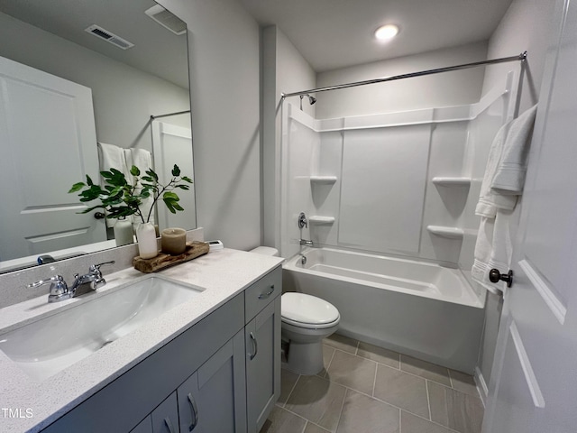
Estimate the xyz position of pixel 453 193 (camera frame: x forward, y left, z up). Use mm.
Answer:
(2262, -1604, 224)

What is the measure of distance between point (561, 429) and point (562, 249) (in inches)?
14.1

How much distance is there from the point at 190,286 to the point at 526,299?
1.14 m

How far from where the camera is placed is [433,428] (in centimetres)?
127

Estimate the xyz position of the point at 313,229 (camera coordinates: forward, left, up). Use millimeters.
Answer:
(2902, -310, -164)

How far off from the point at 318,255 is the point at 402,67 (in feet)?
7.11

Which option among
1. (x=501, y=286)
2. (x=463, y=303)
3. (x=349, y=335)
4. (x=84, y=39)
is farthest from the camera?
(x=349, y=335)

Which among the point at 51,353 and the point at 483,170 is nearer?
the point at 51,353

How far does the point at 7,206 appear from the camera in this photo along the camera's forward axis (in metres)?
0.77

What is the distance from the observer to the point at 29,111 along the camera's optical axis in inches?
31.1

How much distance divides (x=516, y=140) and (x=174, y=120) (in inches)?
68.6

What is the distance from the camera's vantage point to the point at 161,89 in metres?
1.21

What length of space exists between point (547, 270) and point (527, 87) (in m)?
1.26

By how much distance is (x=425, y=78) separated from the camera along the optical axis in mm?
2299

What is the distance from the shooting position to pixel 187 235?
136 cm

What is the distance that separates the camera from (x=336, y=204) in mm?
2777

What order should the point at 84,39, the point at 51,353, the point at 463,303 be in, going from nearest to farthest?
the point at 51,353 < the point at 84,39 < the point at 463,303

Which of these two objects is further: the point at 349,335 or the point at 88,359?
the point at 349,335

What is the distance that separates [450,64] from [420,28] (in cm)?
56

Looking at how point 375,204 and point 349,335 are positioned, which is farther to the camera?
point 375,204

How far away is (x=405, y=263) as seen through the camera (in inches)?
96.0

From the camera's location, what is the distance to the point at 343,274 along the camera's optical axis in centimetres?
267

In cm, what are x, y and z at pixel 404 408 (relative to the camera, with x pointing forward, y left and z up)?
(138, -69, -114)
